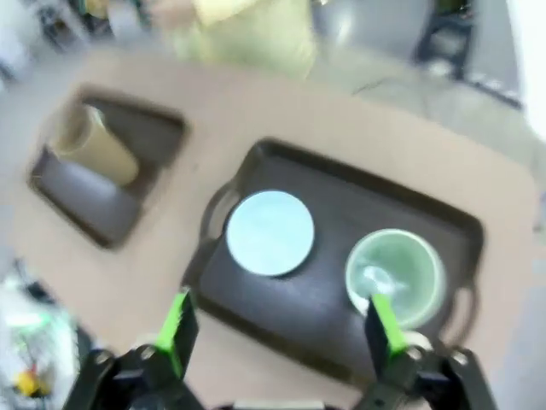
Input: the depth at the spot at pixel column 304, row 89?
Output: 20.9 inches.
Input: Of the spot at pixel column 520, row 250 and the spot at pixel column 226, row 84, which lies nearer to the camera?
Output: The spot at pixel column 520, row 250.
Input: Can you tell how far the spot at pixel column 176, row 236 is from the camera?
Output: 19.1 inches.
Input: The spot at pixel column 514, row 92 is how far from the camera?
Output: 54.0 inches.
Input: If I'm looking through this camera, how far away is the spot at pixel column 142, row 360?
Output: 3.7 inches.
Input: I'd like to know the distance between the spot at pixel column 142, row 360 and the spot at pixel column 520, row 250.
Output: 20.6 inches.
Input: The spot at pixel column 310, row 278 — depth?
Output: 16.8 inches.
Input: How much is the distance from the spot at pixel column 226, row 84 to the spot at pixel column 176, row 236?
Output: 12.0 inches.
